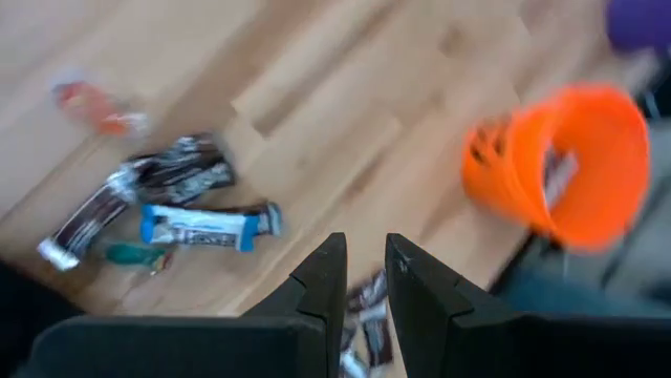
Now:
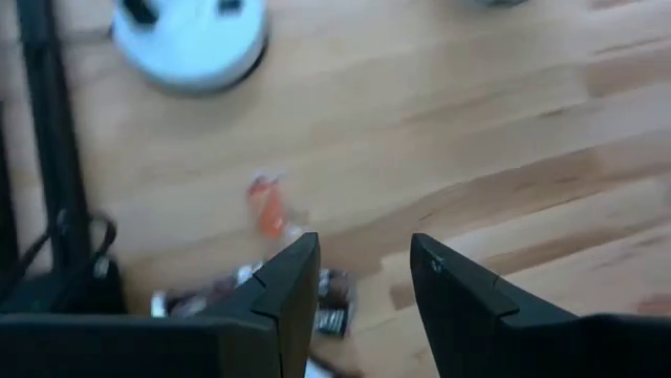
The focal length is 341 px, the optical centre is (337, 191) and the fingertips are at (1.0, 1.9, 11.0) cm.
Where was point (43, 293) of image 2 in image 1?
out of view
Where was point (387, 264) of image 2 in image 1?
[239, 105]
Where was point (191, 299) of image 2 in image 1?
[81, 227]
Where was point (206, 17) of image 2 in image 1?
out of view
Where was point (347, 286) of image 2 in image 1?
[215, 142]
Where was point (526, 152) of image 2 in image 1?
out of view
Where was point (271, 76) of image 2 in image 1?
out of view
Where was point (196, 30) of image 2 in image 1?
out of view
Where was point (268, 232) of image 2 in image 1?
[109, 130]
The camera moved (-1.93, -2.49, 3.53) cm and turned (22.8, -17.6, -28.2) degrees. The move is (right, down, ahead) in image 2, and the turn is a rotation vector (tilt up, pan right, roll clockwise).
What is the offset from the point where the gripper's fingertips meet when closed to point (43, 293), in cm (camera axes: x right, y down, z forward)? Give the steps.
Same point in image 1: out of view, so can't triangulate
Estimated depth: about 23.7 cm
Right of the camera: about -20.8 cm
Down from the camera: about 7.2 cm
Offset = (right, down, depth) - fingertips = (-20.8, 7.2, 23.7) - (1.0, 1.9, 11.0) = (-21.8, 5.3, 12.7) cm
If I closed now, would that point be between the fingertips? no
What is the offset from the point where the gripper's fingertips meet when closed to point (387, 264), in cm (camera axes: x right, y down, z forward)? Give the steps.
Same point in image 1: (239, 105)
Lens distortion: small
Corrected for the turn = (239, 105) rotated by (-22.8, 17.6, 28.2) degrees = (362, 230)
Disparity in y = 230 - 264 = -34 px
Pixels from centre = 230 - 191 = 39 px
Depth = (focal length * move down - pixels from centre * move ahead) / disparity = (341 * (-2.49) - 39 * 3.53) / (-34) = (-849.09 - 137.67) / (-34) = -986.76 / (-34) = 29.0 cm
Right of the camera = (x - centre x) * depth / focal length = (387 - 337) * 29.0 / 341 = 4.3 cm
Down from the camera = (y - centre y) * depth / focal length = (264 - 191) * 29.0 / 341 = 6.2 cm
Offset = (right, down, depth) - fingertips = (4.3, 6.2, 29.0) - (1.0, 1.9, 11.0) = (3.3, 4.3, 18.0) cm
If I closed now, would that point be between the fingertips? no
